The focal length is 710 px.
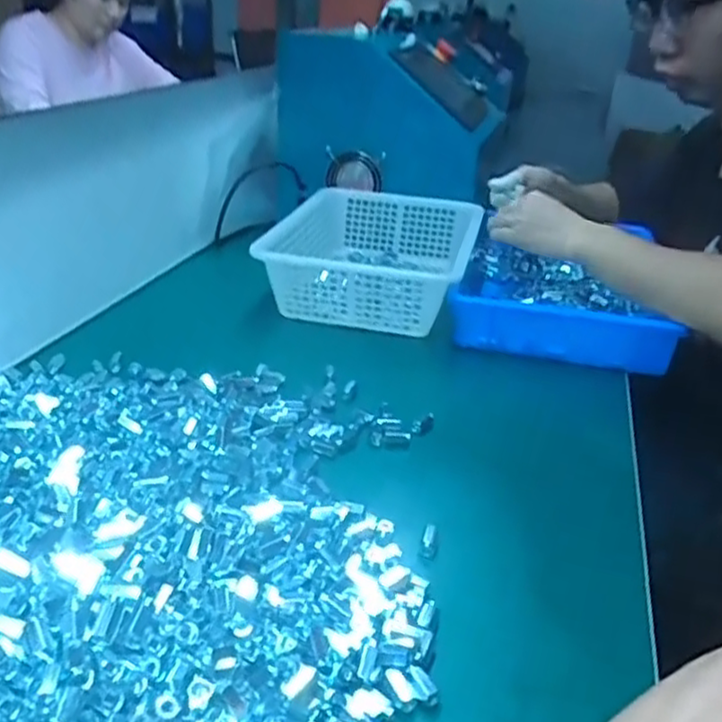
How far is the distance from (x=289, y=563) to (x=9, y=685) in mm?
159

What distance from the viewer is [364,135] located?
39.47 inches

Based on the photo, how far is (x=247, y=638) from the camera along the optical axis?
36.9cm

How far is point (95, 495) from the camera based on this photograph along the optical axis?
474 millimetres

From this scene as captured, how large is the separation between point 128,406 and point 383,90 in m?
0.592

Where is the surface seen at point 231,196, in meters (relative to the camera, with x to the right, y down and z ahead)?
(-0.200, -0.254, 1.098)

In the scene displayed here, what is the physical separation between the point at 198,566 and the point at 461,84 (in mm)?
975

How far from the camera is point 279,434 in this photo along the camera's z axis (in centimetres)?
59.8

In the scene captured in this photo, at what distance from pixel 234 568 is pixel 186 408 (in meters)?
0.223

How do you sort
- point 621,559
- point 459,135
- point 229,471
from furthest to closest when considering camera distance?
point 459,135
point 621,559
point 229,471

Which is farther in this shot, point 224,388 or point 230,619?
point 224,388

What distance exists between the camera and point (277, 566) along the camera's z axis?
1.391 feet

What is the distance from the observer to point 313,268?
0.768 meters

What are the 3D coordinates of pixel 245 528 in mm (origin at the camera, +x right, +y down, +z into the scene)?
(-71, 103, 436)

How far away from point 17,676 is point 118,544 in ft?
0.305

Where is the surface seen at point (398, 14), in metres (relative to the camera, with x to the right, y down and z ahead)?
(0.058, -0.539, 1.108)

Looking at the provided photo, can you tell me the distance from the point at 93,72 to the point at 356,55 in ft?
3.892

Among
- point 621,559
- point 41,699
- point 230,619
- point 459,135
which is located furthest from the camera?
point 459,135

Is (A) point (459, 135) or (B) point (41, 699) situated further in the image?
(A) point (459, 135)

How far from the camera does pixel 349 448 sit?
59.0cm

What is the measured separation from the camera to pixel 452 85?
3.788 feet

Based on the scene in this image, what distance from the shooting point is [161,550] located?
1.300 ft
